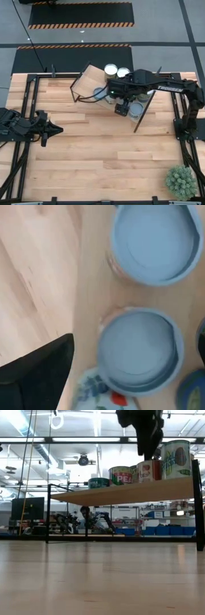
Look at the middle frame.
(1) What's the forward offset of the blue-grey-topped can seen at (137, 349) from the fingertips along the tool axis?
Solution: 1.7 cm.
